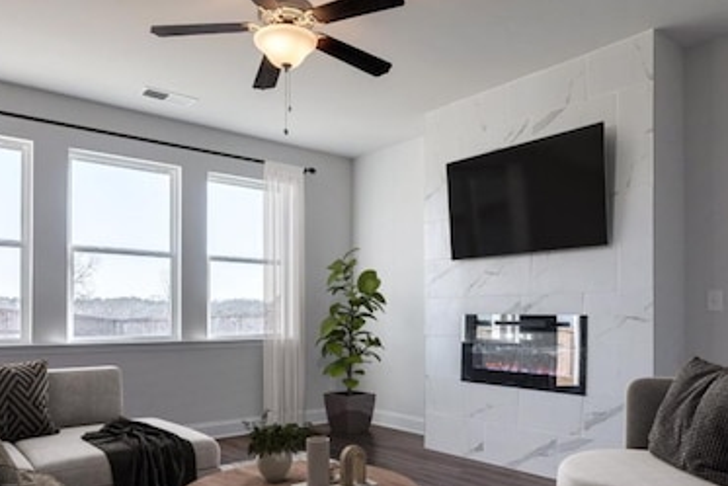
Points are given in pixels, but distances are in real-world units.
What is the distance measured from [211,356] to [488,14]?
3.67 metres

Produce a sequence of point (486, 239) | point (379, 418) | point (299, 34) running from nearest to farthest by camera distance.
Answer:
1. point (299, 34)
2. point (486, 239)
3. point (379, 418)

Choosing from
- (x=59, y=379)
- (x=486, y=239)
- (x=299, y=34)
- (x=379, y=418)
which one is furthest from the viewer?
(x=379, y=418)

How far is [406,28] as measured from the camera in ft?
12.4

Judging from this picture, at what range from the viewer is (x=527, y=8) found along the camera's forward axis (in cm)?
356

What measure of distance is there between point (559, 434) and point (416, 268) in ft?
7.59

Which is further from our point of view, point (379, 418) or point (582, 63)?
point (379, 418)

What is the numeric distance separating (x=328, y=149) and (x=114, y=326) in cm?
281

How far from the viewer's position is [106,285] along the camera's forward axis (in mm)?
5037

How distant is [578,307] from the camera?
13.3 feet

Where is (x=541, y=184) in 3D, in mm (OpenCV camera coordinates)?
(1240, -393, 4309)

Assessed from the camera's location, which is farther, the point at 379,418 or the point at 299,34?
the point at 379,418

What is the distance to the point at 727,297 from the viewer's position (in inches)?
147

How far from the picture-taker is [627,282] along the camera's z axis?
3818 mm

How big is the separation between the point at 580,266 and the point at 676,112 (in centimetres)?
113

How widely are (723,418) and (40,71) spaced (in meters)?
4.67

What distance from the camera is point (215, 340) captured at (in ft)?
18.1

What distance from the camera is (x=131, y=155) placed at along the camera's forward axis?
5.24 meters

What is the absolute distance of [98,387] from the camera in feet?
12.7

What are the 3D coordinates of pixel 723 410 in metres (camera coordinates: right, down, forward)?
(1.32, 0.62, 2.18)

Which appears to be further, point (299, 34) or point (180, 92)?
point (180, 92)

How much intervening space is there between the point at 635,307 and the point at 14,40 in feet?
13.9

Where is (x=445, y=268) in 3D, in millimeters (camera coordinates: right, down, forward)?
(684, 226, 5071)
